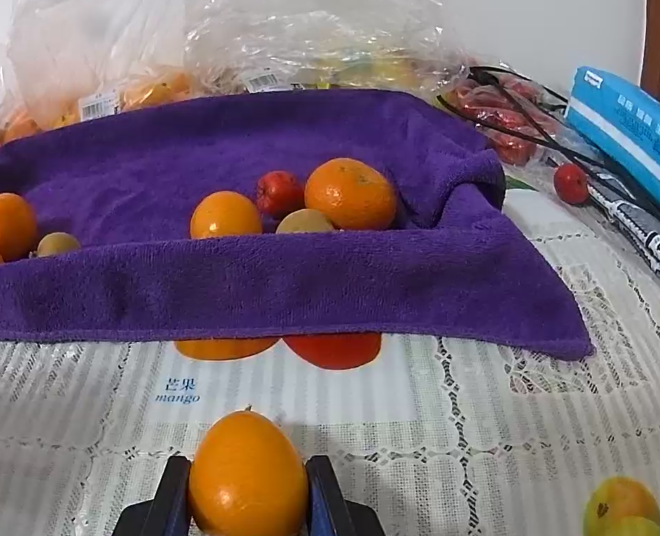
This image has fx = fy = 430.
How much deeper does the spot at (115, 240) sit in the image than the spot at (445, 410)? Answer in mm. Format: JSON
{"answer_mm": 74}
How much deeper does the loose red fruit at pixel (571, 183) sit in the image than the oval orange fruit at pixel (247, 493)? Answer in mm. Format: JSON
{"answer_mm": 172}
How much deeper does the spot at (592, 218) sit in the image than the spot at (477, 290)? Answer in mm. Format: JSON
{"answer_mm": 98}
How much deeper does the spot at (8, 184) sit in the image than the spot at (507, 226)? Answer in mm. Format: JSON
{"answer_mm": 121}
